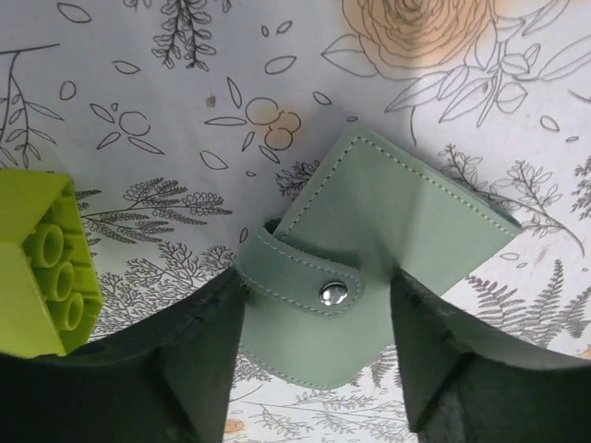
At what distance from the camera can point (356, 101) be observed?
11.3 cm

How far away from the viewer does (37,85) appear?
109 mm

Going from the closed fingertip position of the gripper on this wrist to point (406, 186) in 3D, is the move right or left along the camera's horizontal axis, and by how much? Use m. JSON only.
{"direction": "right", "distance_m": 0.026}

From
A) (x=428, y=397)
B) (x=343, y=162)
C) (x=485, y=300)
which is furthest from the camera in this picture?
(x=485, y=300)

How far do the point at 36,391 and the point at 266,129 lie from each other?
88 millimetres

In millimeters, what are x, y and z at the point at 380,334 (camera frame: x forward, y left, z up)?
(158, -35, -46)

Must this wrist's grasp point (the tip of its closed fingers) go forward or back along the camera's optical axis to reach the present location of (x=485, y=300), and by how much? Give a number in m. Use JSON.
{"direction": "forward", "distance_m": 0.025}

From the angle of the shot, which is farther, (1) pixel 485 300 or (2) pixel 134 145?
(1) pixel 485 300

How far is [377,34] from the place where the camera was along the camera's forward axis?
0.10 m

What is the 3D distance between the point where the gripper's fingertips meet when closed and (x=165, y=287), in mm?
61

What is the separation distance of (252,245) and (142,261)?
1.91 inches

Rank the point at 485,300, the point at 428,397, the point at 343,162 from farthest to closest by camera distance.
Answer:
1. the point at 485,300
2. the point at 343,162
3. the point at 428,397

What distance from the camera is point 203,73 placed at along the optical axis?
0.11m

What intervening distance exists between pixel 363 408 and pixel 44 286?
19.1cm

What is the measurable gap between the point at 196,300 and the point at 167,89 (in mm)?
58

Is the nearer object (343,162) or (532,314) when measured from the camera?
(343,162)

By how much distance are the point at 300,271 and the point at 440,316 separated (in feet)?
0.16

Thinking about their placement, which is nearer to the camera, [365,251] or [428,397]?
[428,397]

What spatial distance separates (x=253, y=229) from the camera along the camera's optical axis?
0.14 m

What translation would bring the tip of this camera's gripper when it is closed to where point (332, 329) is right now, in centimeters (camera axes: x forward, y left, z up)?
(0.1, -0.6, -2.1)

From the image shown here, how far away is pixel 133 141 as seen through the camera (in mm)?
120

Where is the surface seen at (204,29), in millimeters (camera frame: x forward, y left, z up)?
(100, 22, 48)

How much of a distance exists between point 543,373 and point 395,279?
9.1cm

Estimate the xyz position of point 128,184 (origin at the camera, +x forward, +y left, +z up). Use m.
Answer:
(0.130, 0.053, 0.012)

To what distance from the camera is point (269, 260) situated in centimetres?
12.9

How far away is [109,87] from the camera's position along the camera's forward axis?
0.11 meters

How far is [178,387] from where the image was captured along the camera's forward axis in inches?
3.16
